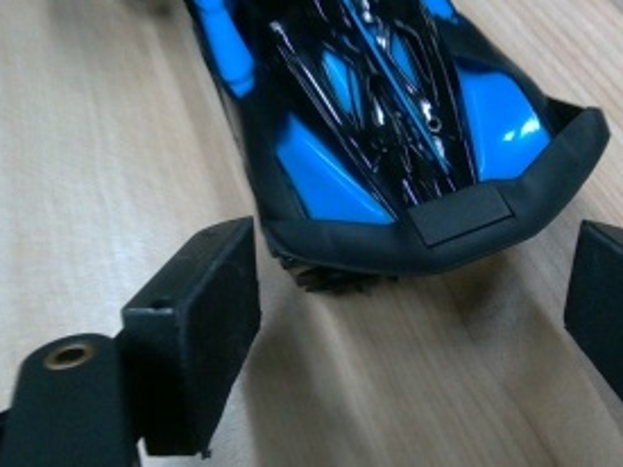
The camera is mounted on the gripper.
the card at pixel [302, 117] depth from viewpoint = No card in view.
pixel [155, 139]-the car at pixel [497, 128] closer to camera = The car at pixel [497, 128].
